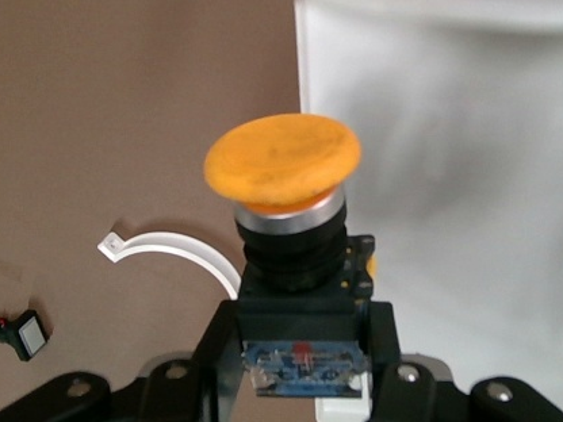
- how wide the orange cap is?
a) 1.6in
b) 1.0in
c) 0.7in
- a) 1.6in
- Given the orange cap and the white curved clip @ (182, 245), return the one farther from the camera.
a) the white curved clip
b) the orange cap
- a) the white curved clip
